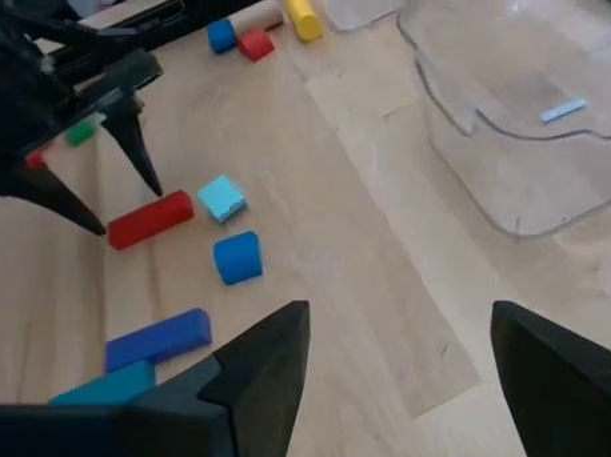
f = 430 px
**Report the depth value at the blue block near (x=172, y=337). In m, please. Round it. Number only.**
0.31

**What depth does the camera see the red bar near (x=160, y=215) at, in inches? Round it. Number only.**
15

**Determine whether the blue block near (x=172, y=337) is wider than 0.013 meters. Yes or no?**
Yes

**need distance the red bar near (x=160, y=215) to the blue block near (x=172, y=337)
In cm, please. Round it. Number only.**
12

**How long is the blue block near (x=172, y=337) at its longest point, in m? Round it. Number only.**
0.08

